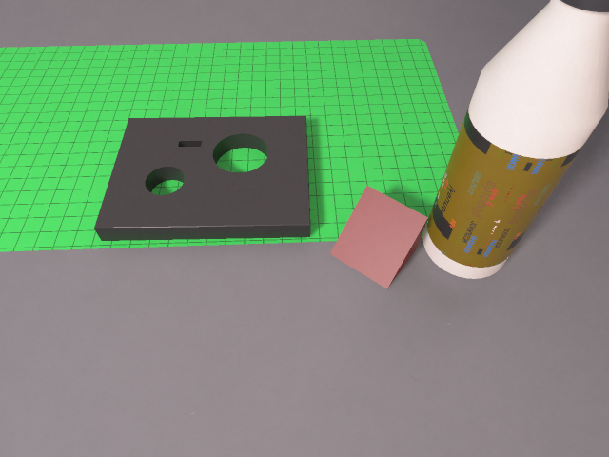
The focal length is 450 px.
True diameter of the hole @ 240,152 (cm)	4.5
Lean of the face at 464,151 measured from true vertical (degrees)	0
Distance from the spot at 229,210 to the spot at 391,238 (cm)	11.7
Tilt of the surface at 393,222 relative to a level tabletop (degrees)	40
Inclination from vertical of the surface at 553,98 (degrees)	24
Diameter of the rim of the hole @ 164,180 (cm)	3.0
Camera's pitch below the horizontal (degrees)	53
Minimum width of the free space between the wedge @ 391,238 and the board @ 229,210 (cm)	2.0
